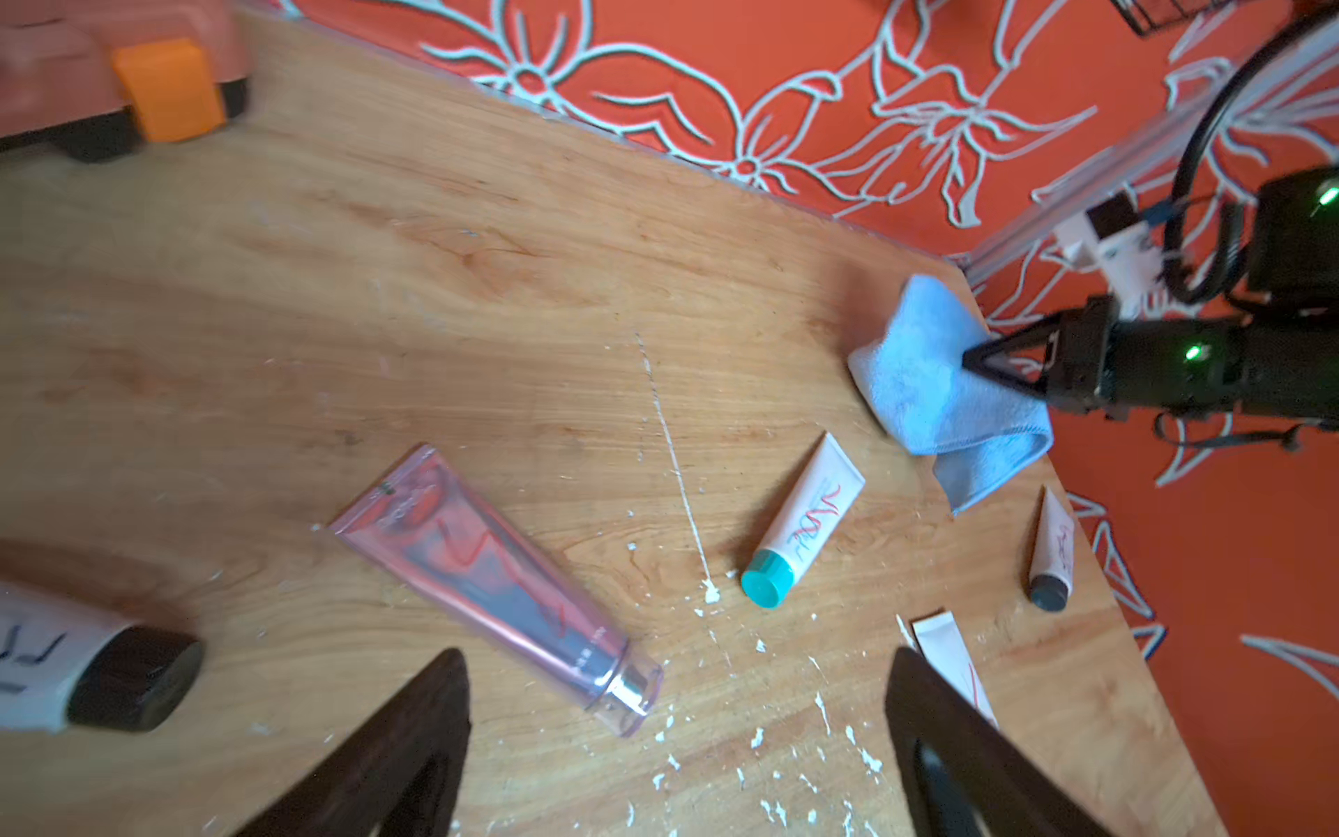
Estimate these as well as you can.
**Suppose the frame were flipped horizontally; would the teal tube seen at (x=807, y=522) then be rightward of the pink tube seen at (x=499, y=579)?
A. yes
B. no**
B.

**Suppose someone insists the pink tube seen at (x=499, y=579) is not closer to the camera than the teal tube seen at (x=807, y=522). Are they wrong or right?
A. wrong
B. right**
A.

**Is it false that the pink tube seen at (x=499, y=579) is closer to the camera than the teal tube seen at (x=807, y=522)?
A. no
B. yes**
A.

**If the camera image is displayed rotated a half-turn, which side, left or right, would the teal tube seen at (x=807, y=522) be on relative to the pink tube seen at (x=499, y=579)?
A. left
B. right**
A.

